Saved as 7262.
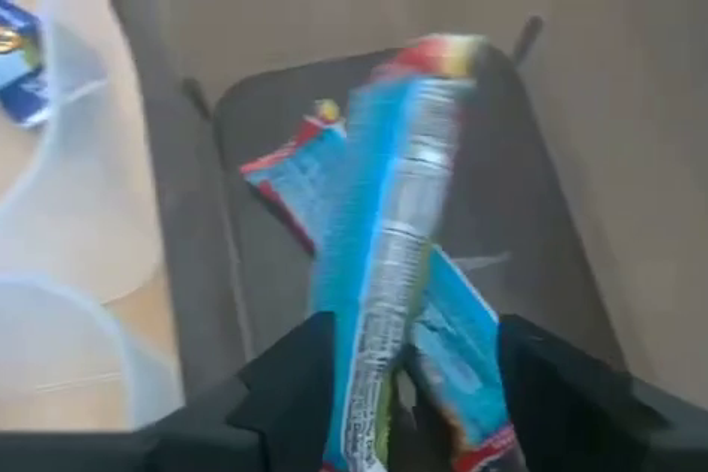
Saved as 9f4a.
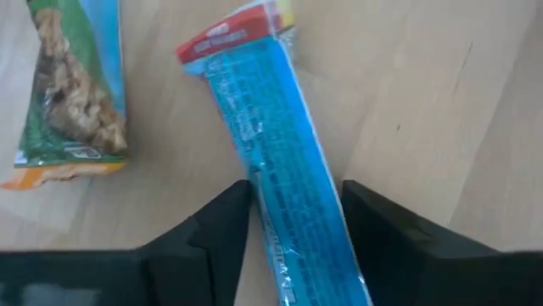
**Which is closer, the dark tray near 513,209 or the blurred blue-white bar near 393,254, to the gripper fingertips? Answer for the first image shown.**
The nearer one: the blurred blue-white bar.

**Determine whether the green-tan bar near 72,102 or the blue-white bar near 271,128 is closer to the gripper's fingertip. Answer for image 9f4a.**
The blue-white bar is nearest.

